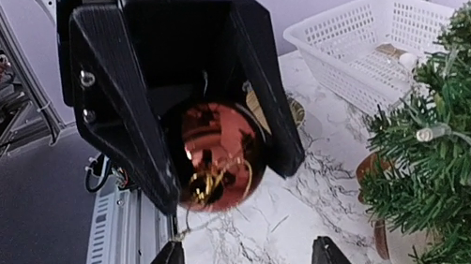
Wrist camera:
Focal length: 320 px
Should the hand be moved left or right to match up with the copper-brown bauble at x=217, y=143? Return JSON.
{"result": "left"}
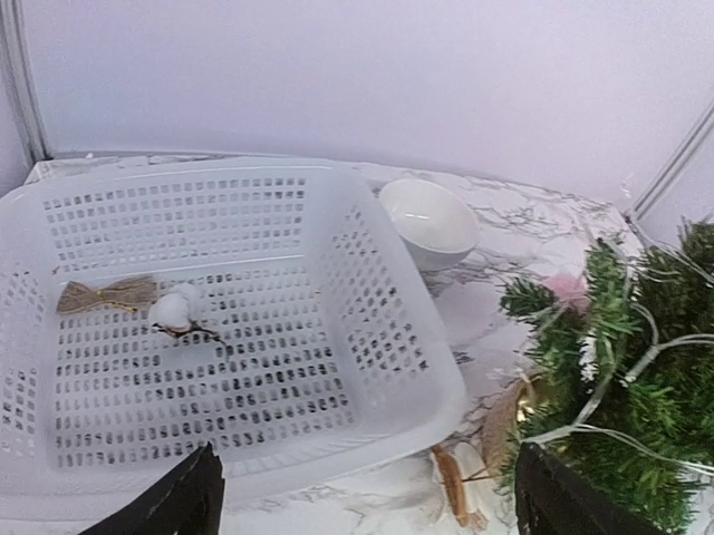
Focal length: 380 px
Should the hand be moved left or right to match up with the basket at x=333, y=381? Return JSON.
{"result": "left"}
